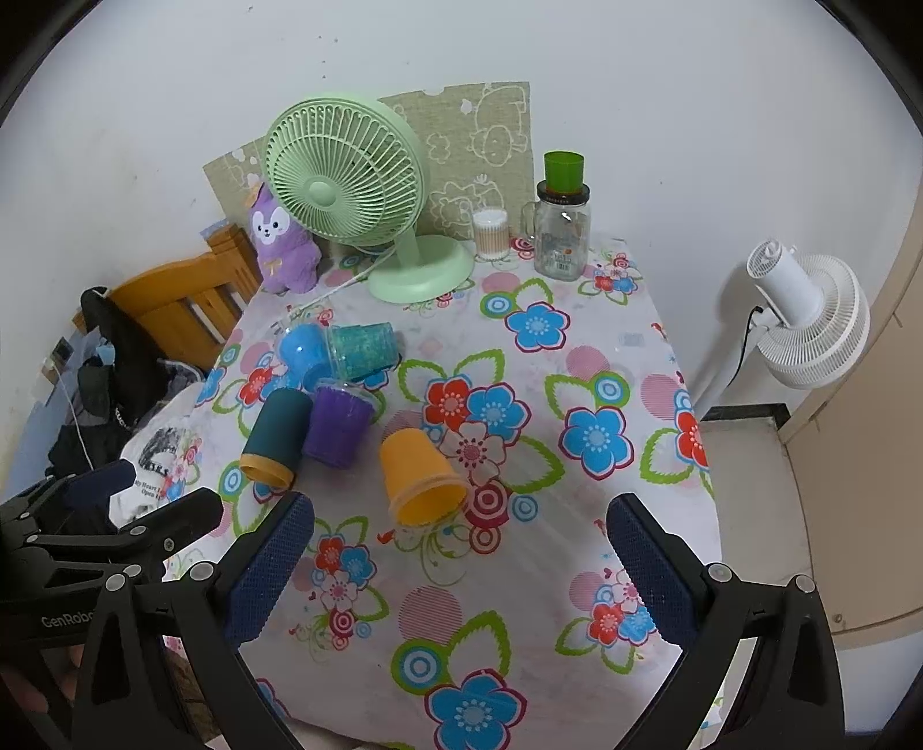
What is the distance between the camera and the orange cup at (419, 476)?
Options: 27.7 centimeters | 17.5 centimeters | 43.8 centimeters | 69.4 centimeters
27.7 centimeters
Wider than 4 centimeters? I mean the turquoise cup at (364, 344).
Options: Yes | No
Yes
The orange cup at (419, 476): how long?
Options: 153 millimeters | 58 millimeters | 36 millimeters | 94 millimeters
94 millimeters
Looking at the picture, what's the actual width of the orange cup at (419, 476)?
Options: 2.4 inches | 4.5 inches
2.4 inches
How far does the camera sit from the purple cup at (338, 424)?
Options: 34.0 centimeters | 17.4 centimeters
34.0 centimeters
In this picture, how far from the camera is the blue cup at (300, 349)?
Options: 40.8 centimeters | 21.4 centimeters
40.8 centimeters
